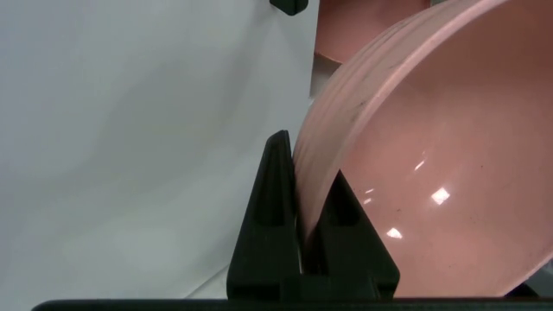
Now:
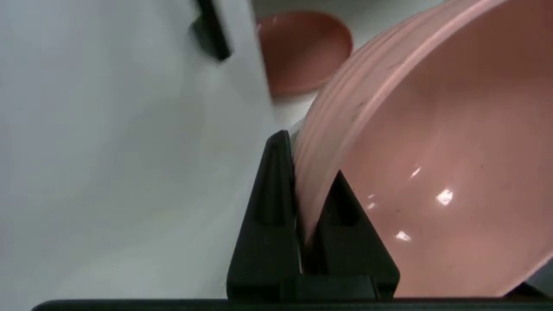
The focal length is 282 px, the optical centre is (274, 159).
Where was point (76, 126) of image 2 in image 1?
[131, 70]
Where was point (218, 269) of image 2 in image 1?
[222, 243]
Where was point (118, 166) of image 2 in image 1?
[161, 121]
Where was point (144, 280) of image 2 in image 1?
[156, 246]
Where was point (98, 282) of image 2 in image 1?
[113, 244]
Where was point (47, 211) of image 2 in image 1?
[83, 161]
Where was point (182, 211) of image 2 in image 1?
[207, 179]
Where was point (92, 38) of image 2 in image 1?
out of view
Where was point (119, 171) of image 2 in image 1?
[160, 127]
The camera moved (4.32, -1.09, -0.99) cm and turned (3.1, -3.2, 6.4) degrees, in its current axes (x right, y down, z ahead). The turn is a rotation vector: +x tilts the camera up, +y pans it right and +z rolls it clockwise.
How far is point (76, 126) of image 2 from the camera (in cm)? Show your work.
In image 1: (131, 70)
Lens distortion: small
With the camera's turn undone = (131, 70) rotated by (-3.1, 3.2, -6.4) degrees = (144, 103)
Parallax in x = 144 - 76 = 68 px
Pixels from centre = 144 - 274 = -130 px
Depth = (focal length * move right - pixels from centre * move ahead) / parallax = (282 * 4.32 - (-130) * (-0.99)) / 68 = (1218.24 - 128.7) / 68 = 1089.54 / 68 = 16.0 cm
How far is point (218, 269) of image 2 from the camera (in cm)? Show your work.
In image 1: (222, 243)
Lens distortion: small
With the camera's turn undone = (222, 243) rotated by (-3.1, 3.2, -6.4) degrees = (248, 264)
Parallax in x = 248 - 218 = 30 px
Pixels from centre = 248 - 274 = -26 px
Depth = (focal length * move right - pixels from centre * move ahead) / parallax = (282 * 4.32 - (-26) * (-0.99)) / 30 = (1218.24 - 25.74) / 30 = 1192.5 / 30 = 39.8 cm
